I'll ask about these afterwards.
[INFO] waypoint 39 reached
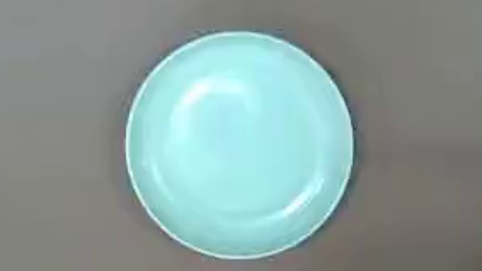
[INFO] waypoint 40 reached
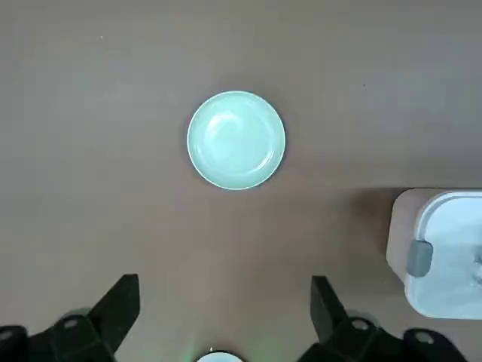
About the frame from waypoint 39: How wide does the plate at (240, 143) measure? 202mm
